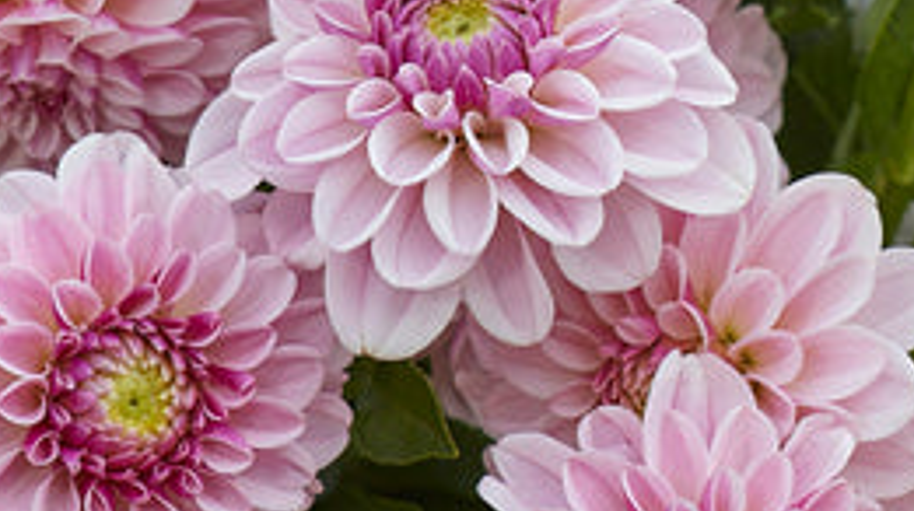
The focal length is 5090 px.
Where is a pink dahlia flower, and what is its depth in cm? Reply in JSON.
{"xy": [485, 113], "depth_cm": 91.6}
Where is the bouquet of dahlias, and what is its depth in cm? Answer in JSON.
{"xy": [471, 362], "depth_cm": 96.0}
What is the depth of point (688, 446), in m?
0.93
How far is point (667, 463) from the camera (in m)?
0.93
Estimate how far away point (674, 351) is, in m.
0.94
